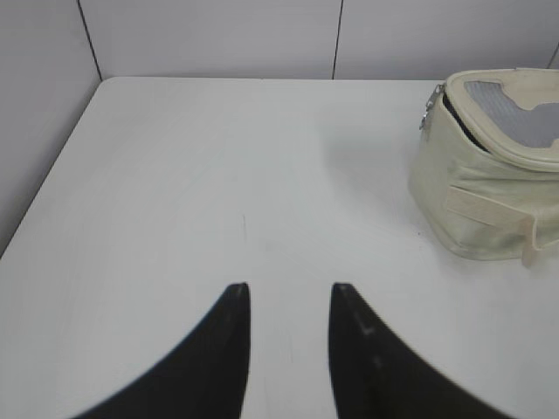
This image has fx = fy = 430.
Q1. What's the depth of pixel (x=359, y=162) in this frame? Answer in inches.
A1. around 20.3 inches

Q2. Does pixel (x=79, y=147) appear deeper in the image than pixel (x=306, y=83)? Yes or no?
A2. no

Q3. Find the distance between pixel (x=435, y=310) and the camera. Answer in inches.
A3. around 14.6 inches

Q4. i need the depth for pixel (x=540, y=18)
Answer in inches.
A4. around 25.4 inches

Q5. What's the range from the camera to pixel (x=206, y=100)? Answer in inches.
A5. around 23.8 inches

